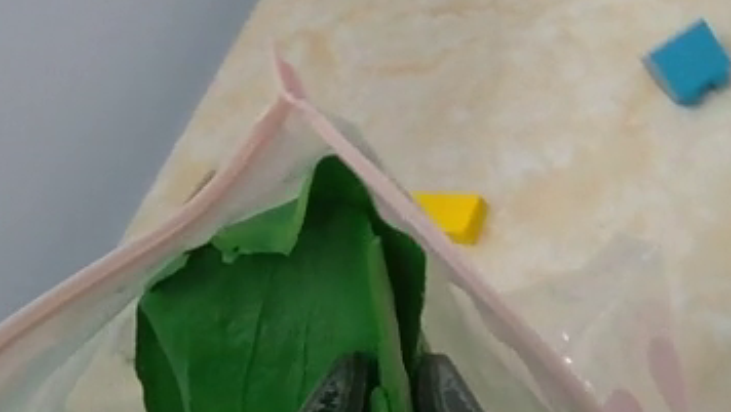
foreground pick, the spot at column 407, row 52 vs the green bok choy leaf at column 259, row 306 = the green bok choy leaf at column 259, row 306
the spot at column 171, row 140 depth value = 76.0 cm
distance the green bok choy leaf at column 259, row 306 to the spot at column 407, row 52 = 46.3 cm
depth to the spot at column 701, row 89 = 43.5 cm
closer to viewer the spot at column 339, row 105 vs the spot at column 555, row 95 = the spot at column 555, row 95
depth of the spot at column 660, row 210 = 42.0 cm
